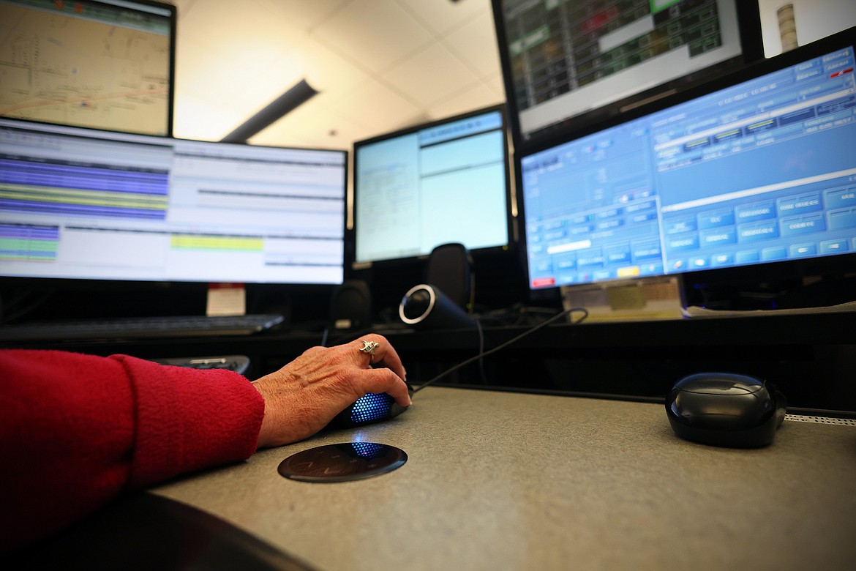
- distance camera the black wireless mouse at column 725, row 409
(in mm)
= 369
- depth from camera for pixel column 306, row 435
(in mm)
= 445
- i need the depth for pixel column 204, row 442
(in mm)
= 362
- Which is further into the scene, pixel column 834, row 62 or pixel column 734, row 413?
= pixel column 834, row 62
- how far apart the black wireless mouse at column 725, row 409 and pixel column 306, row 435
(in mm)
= 356
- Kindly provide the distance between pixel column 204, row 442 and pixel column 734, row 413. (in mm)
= 407
